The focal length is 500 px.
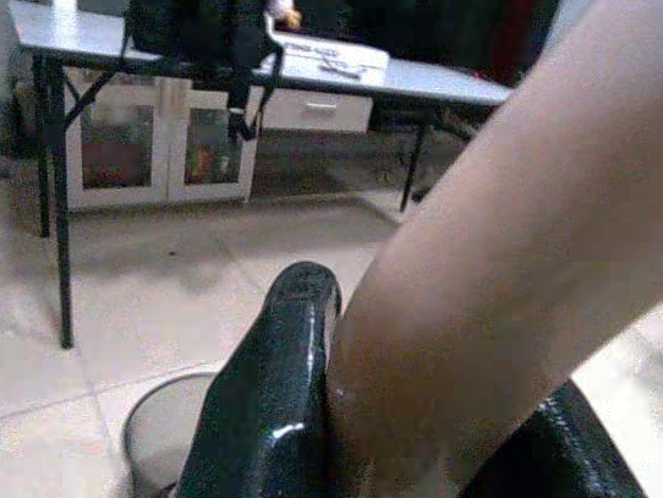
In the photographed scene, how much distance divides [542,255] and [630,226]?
1.1 centimetres

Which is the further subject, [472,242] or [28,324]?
[28,324]

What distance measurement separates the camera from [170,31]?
91.2cm

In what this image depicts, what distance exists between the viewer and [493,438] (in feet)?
0.205

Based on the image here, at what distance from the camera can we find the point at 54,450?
2.921ft

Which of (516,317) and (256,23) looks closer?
(516,317)

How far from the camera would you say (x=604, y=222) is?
0.060m

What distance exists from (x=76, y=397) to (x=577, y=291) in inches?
43.70

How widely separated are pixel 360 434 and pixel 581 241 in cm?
3.7

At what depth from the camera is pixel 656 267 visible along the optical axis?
0.064 meters

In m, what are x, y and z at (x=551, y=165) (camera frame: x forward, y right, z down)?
(0.062, 0.028, -0.011)

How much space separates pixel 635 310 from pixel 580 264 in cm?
1.6

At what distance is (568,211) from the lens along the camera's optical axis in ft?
0.201

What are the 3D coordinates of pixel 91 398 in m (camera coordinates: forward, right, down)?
(0.994, -0.480, 0.298)

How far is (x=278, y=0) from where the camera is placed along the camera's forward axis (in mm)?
998

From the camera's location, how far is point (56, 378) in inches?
40.13

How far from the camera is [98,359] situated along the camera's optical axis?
1.088 m

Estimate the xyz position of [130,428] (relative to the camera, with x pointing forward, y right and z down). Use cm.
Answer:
(71.3, -28.8, 25.7)

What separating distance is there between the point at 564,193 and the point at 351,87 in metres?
1.115

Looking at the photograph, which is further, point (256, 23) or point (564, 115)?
point (256, 23)

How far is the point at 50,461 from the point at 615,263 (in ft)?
3.394
